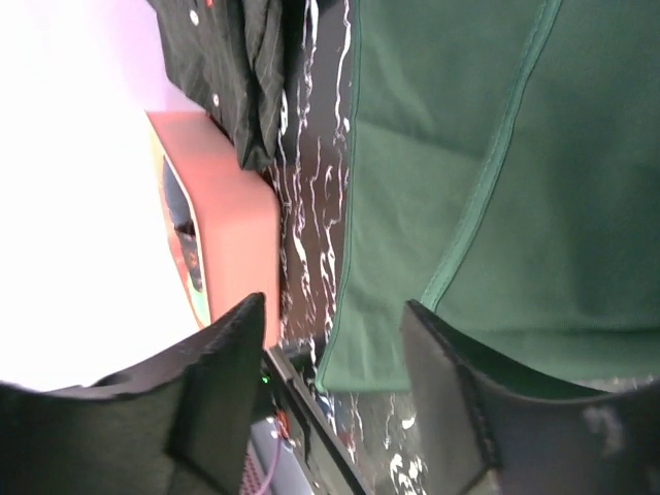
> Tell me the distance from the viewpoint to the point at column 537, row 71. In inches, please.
Approx. 5.5 inches
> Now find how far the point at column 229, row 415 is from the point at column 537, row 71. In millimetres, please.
Approx. 147 millimetres
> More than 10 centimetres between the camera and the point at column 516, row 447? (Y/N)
N
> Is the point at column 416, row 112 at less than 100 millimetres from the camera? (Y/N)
N
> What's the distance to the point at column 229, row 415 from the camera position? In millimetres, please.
Approx. 103 millimetres
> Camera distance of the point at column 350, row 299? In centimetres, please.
Approx. 29.8 centimetres
